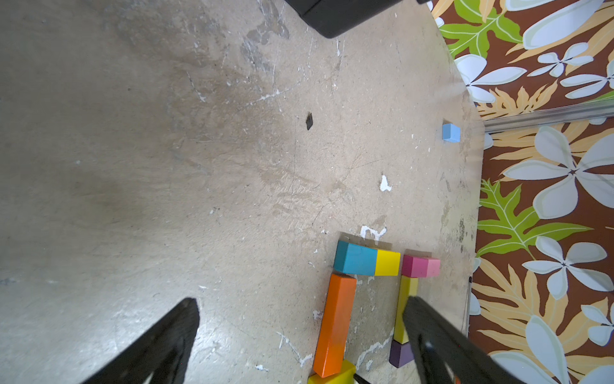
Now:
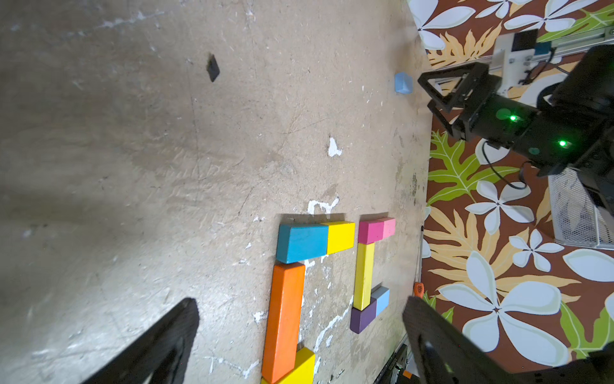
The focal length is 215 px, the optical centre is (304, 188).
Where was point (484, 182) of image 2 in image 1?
[545, 238]
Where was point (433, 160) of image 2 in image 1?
[484, 209]
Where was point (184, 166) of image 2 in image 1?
[285, 184]
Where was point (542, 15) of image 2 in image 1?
[604, 75]
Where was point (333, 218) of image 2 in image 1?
[380, 245]
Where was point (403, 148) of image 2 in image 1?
[449, 192]
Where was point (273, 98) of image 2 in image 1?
[343, 142]
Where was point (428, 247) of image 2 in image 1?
[477, 303]
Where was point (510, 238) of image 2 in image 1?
[583, 307]
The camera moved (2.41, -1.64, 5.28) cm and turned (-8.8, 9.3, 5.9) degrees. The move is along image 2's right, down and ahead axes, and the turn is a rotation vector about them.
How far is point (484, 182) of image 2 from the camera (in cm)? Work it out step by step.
In image 1: (545, 238)
Lens distortion: small
With the camera's turn undone = (545, 238) rotated by (8.8, -9.3, -5.9) degrees = (477, 180)
Disparity in x = 477 - 484 = -7 px, too small to triangulate
Estimated depth ~ 63.8 cm
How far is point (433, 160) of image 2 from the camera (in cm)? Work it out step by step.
In image 1: (484, 209)
Lens distortion: small
With the camera's turn undone = (484, 209) rotated by (8.8, -9.3, -5.9) degrees = (431, 160)
Disparity in x = 431 - 433 = -2 px, too small to triangulate
Estimated depth ~ 73.2 cm
